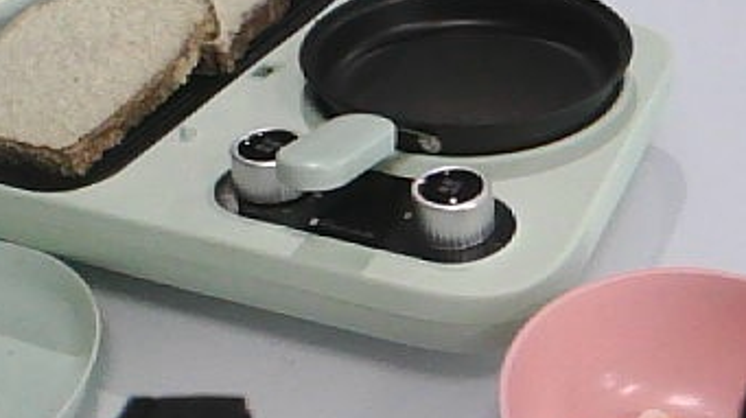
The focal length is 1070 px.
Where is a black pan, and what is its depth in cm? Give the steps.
Location: (484, 66)
Opposite edges: (302, 65), (626, 65)
Size in pixels = 626 - 302 = 324 px
True size: about 15.7 cm
Depth = focal length * true size / size in pixels = 1070 * 15.7 / 324 = 51.8 cm
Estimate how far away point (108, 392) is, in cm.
44.4
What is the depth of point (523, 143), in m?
0.478
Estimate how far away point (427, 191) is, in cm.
42.3
